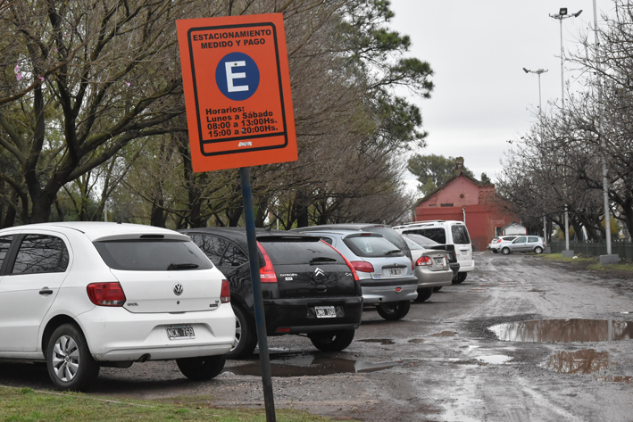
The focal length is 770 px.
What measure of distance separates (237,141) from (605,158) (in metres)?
26.0

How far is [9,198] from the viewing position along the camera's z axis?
27.2 m

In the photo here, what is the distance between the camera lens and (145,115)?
51.0ft

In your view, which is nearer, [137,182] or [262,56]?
[262,56]

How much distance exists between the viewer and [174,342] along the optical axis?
7.46 meters

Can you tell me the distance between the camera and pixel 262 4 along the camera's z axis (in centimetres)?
1449

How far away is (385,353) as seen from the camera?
10.1m

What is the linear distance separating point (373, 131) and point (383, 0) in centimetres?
652

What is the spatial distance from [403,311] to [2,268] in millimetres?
8251

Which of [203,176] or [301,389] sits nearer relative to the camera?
[301,389]

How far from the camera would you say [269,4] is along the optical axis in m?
14.4

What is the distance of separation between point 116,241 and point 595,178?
34.4 metres

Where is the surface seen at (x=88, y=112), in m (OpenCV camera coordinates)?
(-4.58, -1.98, 15.50)

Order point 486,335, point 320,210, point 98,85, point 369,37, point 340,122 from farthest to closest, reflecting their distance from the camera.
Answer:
point 320,210 > point 369,37 > point 340,122 > point 98,85 > point 486,335

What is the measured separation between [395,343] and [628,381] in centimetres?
402

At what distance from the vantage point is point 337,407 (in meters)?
6.59

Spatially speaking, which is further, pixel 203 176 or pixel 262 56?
pixel 203 176

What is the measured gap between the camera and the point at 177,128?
623 inches

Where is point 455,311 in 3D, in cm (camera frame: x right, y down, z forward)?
(290, 210, 1602)

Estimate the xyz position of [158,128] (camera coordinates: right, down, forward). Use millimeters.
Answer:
(-3464, -1820, 16875)

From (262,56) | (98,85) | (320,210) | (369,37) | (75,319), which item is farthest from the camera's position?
(320,210)

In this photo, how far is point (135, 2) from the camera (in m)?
14.0

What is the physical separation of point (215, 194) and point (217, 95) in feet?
63.7
